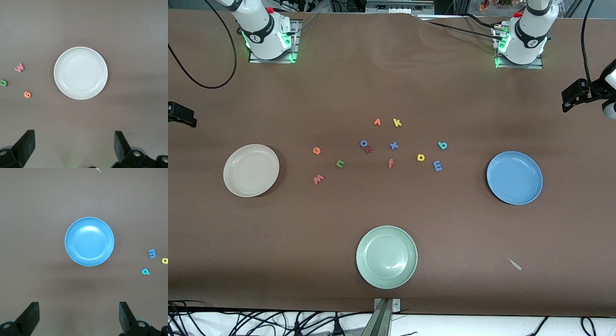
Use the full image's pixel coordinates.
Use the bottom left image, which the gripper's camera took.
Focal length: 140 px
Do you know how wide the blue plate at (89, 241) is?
200 mm.

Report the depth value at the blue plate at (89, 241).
561 mm.

